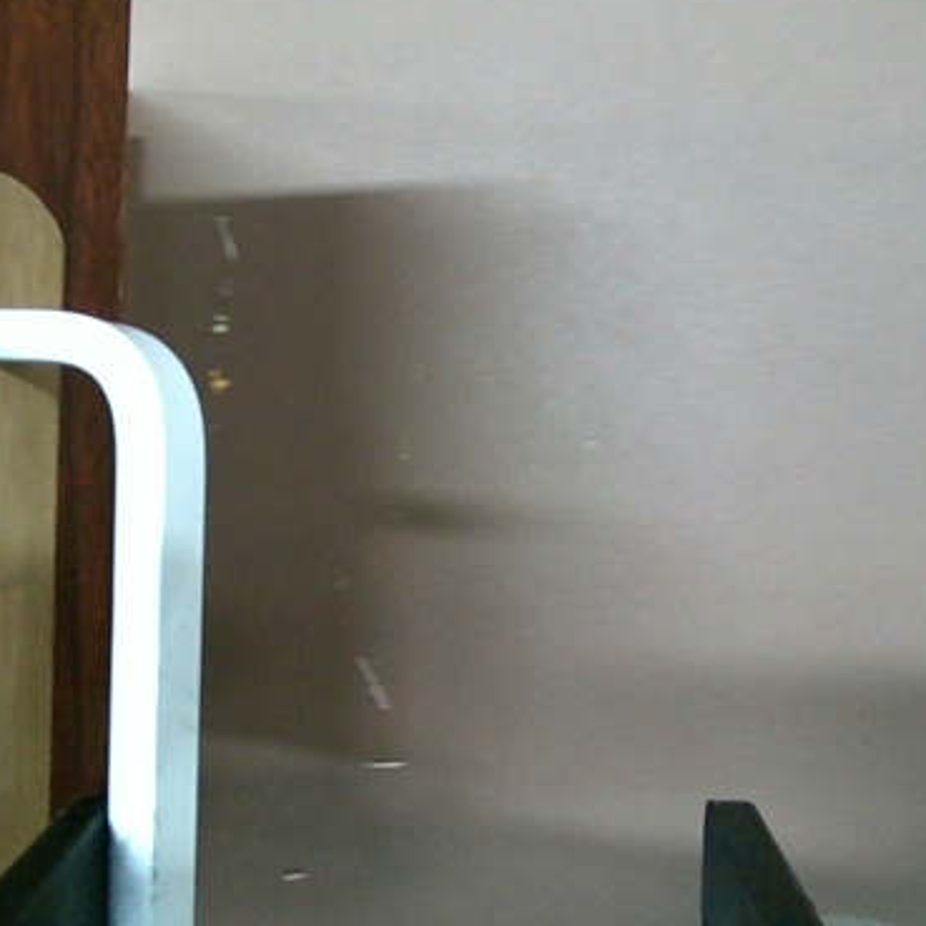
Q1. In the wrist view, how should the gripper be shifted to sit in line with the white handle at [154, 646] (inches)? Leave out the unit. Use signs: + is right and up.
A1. -1.4, 1.5

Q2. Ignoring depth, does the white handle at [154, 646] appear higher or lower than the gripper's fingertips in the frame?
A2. higher

